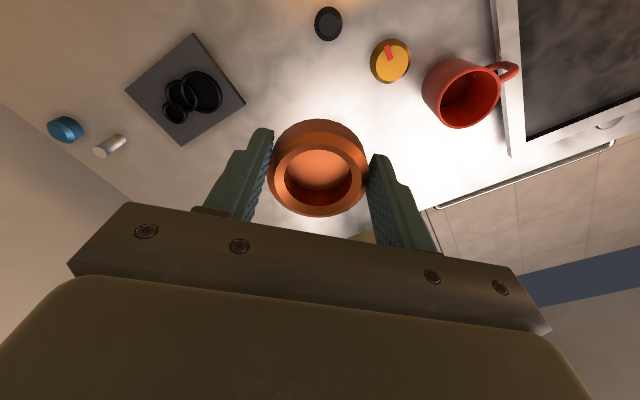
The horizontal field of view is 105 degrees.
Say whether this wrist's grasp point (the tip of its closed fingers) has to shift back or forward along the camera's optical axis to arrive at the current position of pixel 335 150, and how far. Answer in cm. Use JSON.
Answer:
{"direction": "back", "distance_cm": 1.9}

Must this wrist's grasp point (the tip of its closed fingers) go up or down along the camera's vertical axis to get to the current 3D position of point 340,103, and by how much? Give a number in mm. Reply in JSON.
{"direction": "up", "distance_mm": 143}

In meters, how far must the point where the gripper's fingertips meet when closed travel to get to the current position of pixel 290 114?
0.332

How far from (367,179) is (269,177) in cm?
5.6

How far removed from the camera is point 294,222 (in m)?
0.623

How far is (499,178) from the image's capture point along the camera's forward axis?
53.3cm

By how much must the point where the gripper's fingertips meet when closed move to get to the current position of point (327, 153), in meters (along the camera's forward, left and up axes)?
(0.003, -0.004, 0.002)

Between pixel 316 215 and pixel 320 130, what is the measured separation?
5.5 centimetres

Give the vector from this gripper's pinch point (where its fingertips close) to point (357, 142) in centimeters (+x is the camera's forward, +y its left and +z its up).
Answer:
(-1.2, -2.0, 0.6)

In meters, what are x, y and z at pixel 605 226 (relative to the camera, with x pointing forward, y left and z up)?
(1.857, -2.128, -0.197)

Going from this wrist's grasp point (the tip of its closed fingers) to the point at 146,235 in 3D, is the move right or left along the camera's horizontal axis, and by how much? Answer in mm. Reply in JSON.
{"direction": "left", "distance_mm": 39}

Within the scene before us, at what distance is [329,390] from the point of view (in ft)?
0.135

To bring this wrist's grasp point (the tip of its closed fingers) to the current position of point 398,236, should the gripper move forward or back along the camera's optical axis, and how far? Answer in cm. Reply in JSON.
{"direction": "back", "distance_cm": 5.2}

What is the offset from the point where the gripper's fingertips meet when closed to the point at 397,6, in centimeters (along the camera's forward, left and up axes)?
(20.2, -10.9, 24.7)

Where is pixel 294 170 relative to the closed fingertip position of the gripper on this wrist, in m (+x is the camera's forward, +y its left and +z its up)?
(0.011, 0.017, -0.007)

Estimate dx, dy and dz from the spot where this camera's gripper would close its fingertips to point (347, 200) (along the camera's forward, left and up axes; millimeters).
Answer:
(2, -16, -27)

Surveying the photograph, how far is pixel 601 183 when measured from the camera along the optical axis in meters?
1.615

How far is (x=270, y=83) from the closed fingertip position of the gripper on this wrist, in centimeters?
32.8

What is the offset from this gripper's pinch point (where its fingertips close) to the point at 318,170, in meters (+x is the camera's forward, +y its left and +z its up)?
(0.010, 0.002, -0.007)

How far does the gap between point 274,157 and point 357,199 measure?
55 mm
